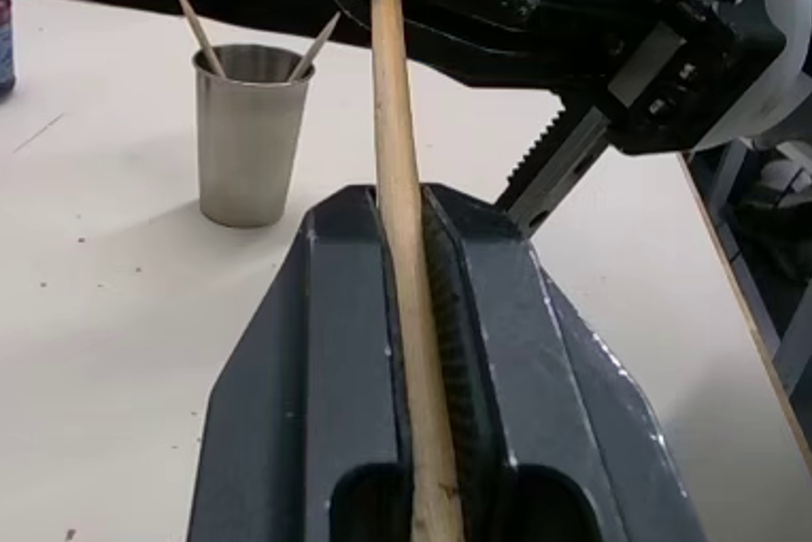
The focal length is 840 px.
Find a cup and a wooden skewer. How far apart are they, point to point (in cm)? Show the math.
Cup: at (247, 107), depth: about 41.7 cm
Wooden skewer: at (436, 515), depth: about 6.6 cm
Gap across the image: about 7.5 cm
Depth gap = 41.7 - 6.6 = 35.1 cm
Total distance = sqrt(gap across the image^2 + depth gap^2) = sqrt(7.5^2 + 35.1^2) = 35.9 cm
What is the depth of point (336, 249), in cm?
7.7
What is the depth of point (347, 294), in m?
0.072
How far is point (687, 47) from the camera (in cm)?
19.7
